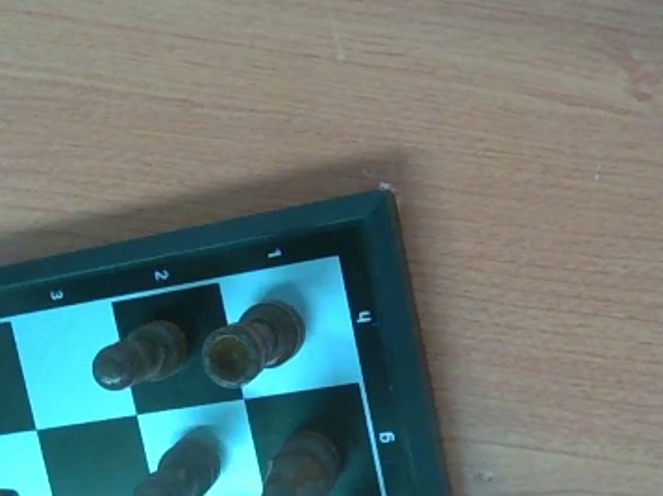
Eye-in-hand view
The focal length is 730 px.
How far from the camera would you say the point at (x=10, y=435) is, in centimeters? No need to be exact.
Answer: It's about 21 centimeters away.
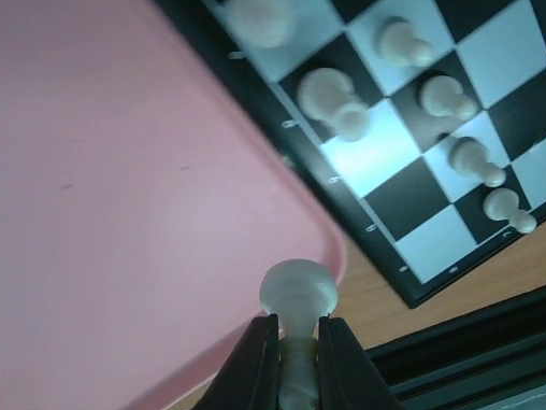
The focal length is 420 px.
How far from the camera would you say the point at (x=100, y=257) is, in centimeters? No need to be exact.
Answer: It's about 19 centimeters away.
